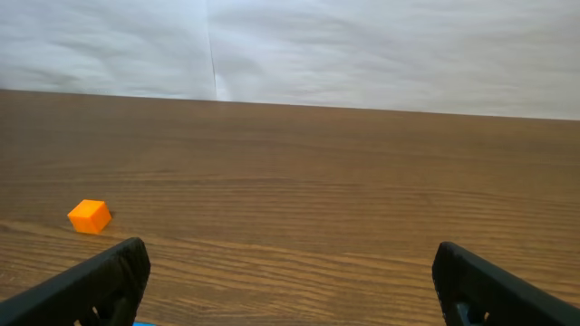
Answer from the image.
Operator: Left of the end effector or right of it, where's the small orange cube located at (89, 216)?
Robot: Left.
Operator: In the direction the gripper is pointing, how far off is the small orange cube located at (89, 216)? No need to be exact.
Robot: 178 mm.
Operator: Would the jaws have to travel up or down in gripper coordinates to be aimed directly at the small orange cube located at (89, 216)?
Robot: Down.
